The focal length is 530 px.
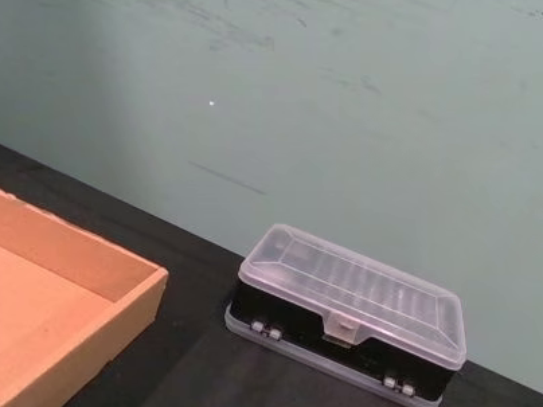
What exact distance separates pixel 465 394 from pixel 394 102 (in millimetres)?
362

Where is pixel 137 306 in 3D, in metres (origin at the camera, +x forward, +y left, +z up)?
(0.297, 0.076, -0.059)

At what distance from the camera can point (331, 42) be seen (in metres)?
0.64

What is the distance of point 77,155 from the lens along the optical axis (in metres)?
0.81

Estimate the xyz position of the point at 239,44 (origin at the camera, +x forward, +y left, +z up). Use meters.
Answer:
(0.676, 0.039, 0.196)

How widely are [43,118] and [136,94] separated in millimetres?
174

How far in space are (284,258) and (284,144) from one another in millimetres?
348

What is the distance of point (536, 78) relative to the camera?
573 millimetres

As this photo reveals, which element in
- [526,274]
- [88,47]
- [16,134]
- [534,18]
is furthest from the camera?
[16,134]

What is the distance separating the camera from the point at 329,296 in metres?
0.34

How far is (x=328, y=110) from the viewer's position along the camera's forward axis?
2.166 ft

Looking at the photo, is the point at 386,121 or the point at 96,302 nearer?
the point at 96,302

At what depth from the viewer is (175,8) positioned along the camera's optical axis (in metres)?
0.69

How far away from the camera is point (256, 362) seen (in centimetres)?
33.4

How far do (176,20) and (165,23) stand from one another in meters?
0.02

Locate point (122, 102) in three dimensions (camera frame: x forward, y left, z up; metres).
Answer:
(0.758, 0.209, 0.141)

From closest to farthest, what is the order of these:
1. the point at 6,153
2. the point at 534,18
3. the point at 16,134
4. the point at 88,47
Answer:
1. the point at 6,153
2. the point at 534,18
3. the point at 88,47
4. the point at 16,134

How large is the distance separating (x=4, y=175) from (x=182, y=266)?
177 millimetres

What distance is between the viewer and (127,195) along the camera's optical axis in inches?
31.48

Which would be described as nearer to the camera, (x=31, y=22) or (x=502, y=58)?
(x=502, y=58)

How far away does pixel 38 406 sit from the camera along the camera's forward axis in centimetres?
22.7

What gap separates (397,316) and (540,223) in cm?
35.3

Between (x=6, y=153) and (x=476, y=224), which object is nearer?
(x=6, y=153)
